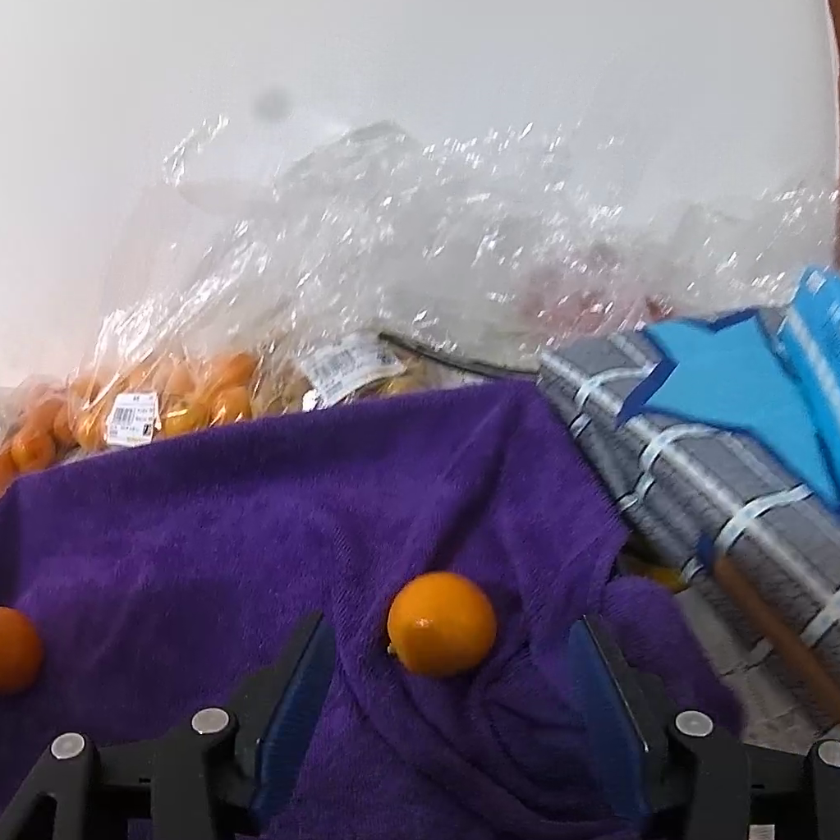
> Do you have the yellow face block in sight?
No.
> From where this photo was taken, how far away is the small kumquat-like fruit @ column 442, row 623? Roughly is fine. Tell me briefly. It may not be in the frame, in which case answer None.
The depth of the small kumquat-like fruit @ column 442, row 623 is 15 cm.
